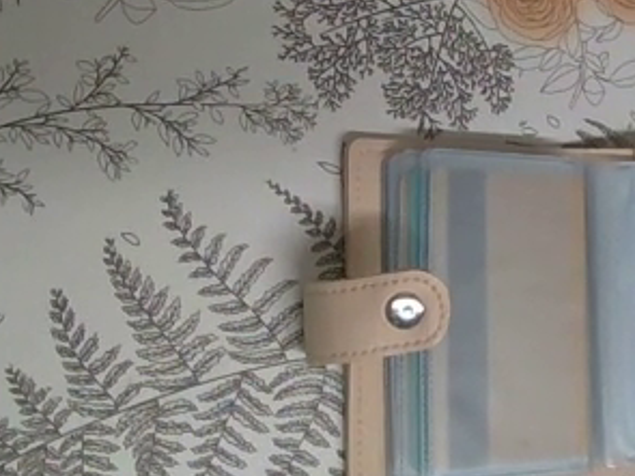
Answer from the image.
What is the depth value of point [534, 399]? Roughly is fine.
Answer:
10 in
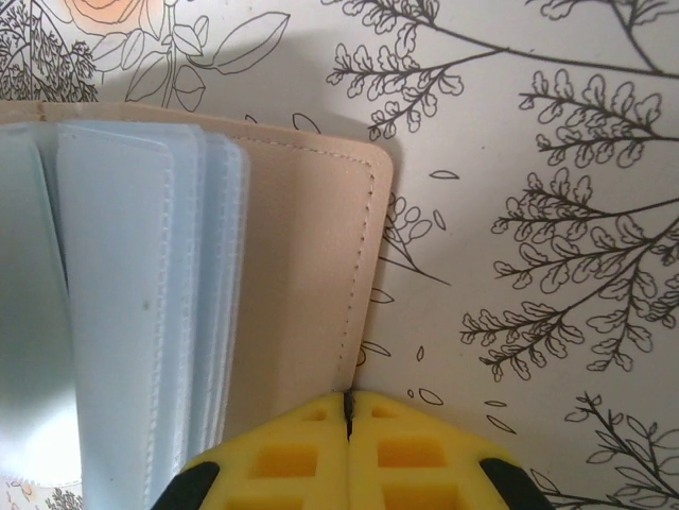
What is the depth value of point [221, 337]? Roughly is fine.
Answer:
3 in
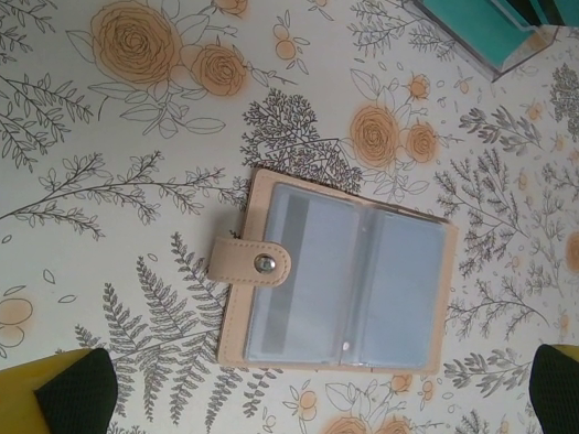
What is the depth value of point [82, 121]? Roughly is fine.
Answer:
8 in
